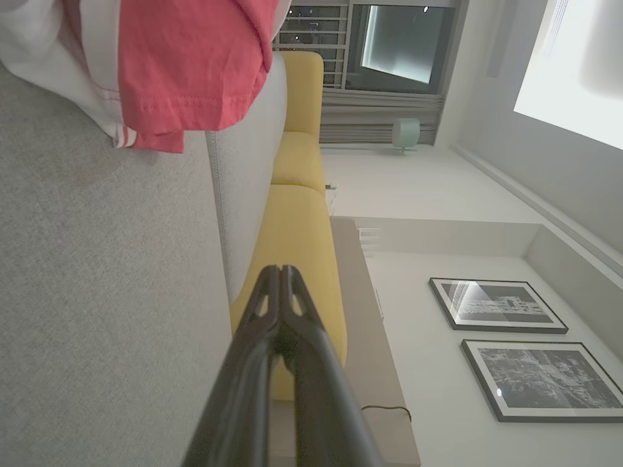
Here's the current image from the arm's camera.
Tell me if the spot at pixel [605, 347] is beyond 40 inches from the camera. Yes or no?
Yes
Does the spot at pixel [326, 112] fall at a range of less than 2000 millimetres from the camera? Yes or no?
No
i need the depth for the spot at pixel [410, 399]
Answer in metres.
1.381 metres
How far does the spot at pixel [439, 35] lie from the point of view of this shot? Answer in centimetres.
314.0 centimetres
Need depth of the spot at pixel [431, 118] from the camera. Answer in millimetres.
3395 millimetres
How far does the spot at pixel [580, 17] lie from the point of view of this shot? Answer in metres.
2.178 metres
